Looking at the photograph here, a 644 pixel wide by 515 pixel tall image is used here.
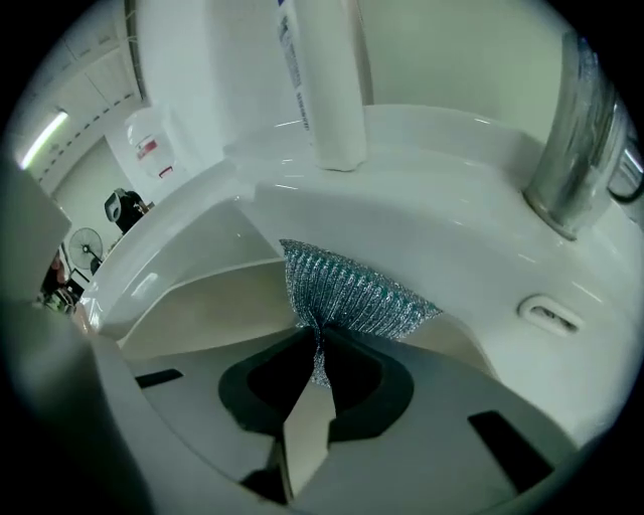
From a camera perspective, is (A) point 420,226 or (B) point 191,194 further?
(B) point 191,194

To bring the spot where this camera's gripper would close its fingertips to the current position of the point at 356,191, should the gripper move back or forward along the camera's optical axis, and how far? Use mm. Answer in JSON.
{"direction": "back", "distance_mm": 27}

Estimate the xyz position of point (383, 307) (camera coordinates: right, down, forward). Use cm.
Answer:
(4.4, 3.8, 10.1)

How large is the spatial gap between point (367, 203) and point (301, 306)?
8.5 centimetres

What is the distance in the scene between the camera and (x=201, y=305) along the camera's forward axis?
0.355ft

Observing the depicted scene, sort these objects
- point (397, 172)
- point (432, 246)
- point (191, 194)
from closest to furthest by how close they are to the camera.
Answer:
point (432, 246) < point (397, 172) < point (191, 194)

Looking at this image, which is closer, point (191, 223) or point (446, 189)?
point (446, 189)

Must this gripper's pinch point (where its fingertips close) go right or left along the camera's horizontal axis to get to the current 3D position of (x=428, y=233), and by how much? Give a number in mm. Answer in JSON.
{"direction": "right", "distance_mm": 54}

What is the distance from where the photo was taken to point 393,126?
0.100 meters

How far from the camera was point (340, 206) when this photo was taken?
3.18 inches

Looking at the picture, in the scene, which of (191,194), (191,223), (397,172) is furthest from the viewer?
(191,194)

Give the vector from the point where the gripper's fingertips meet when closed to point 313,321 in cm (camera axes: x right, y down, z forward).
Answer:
(0.0, -0.3, 0.3)

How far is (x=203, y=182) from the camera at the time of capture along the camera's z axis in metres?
0.254

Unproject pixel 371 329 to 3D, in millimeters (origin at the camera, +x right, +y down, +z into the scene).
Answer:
(37, 56, 104)

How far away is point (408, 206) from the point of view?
6.6 cm

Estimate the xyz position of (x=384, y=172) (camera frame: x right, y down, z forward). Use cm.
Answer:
(4.0, -5.2, 8.5)

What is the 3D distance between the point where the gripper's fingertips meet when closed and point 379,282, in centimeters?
5.9

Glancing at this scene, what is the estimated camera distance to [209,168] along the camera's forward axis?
26.2 centimetres

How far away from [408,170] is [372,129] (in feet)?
0.220

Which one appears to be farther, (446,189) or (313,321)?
(313,321)

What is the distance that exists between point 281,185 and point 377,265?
0.091 m

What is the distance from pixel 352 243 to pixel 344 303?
4.5 cm

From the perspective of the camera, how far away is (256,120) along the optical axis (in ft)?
0.640

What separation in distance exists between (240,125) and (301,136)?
19.7 cm

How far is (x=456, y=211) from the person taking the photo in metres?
0.058

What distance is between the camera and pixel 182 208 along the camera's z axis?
0.724 feet
